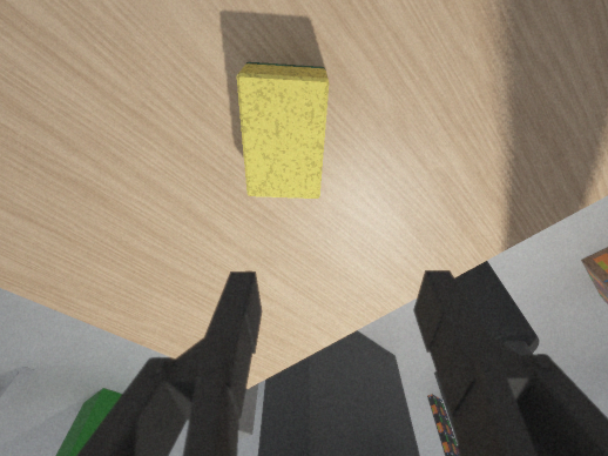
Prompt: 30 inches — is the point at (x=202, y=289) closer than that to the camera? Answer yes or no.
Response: yes

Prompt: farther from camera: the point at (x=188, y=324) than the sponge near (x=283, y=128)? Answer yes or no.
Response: yes

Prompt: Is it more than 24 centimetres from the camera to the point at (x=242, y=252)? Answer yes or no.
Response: yes

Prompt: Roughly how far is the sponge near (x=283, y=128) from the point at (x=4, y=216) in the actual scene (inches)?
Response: 12.1 inches

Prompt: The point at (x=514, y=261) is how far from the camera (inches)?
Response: 56.1 inches

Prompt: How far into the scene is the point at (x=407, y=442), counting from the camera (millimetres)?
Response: 1488 millimetres

